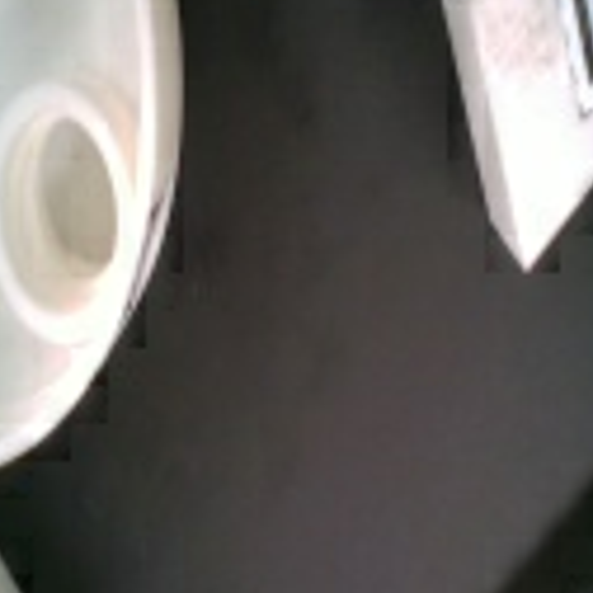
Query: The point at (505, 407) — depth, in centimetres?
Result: 20 centimeters
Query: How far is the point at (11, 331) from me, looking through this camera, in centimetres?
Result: 19 centimeters
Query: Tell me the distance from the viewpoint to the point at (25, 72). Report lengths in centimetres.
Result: 19 centimeters
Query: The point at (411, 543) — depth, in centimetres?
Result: 21 centimeters
